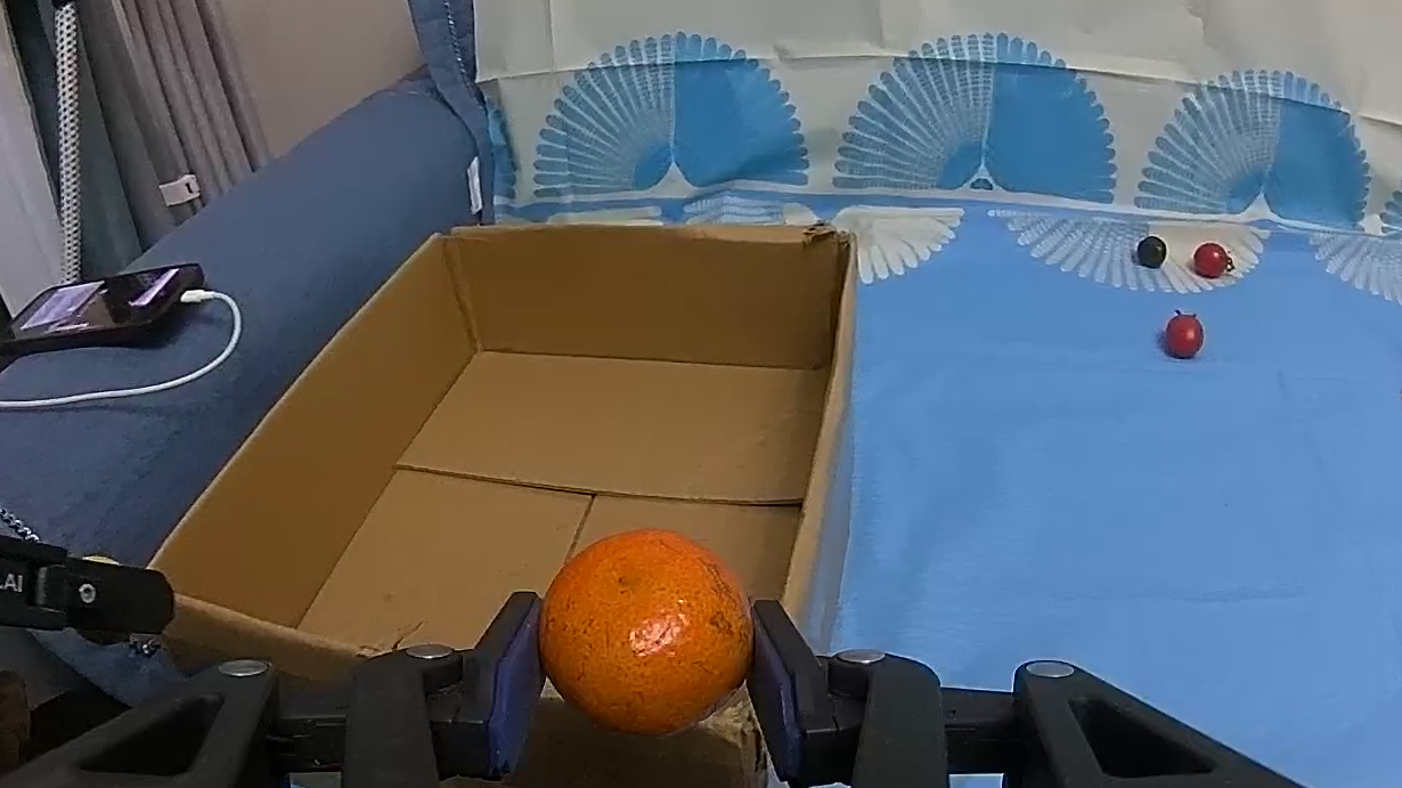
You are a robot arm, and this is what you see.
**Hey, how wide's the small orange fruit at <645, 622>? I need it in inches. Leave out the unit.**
1.3

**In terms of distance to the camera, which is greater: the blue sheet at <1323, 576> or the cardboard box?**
cardboard box

